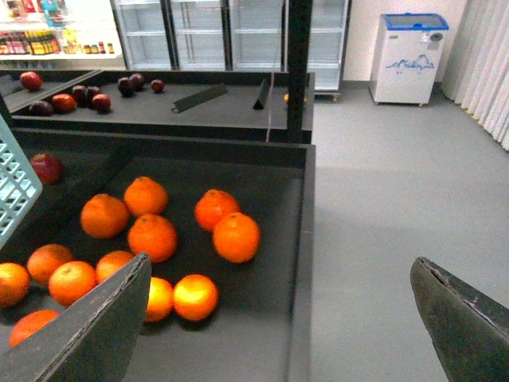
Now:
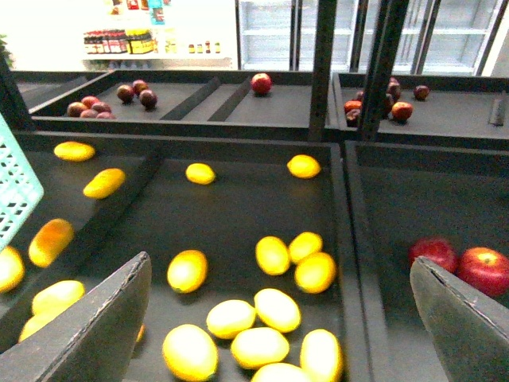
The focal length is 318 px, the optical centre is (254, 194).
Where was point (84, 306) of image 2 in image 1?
on the gripper
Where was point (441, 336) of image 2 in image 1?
on the gripper
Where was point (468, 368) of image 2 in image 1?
on the gripper
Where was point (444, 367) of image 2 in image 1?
on the gripper
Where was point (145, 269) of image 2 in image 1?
on the gripper
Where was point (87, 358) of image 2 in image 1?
on the gripper
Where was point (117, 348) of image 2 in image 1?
on the gripper
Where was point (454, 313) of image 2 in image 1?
on the gripper
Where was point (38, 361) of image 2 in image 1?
on the gripper
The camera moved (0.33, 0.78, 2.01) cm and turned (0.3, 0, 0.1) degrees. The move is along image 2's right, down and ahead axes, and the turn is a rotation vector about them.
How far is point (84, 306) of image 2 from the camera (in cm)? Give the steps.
Same point in image 1: it moves with the camera, so can't triangulate
Depth ≈ 7.3 cm
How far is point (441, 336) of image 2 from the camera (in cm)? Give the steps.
Same point in image 1: it moves with the camera, so can't triangulate
Depth ≈ 8.6 cm
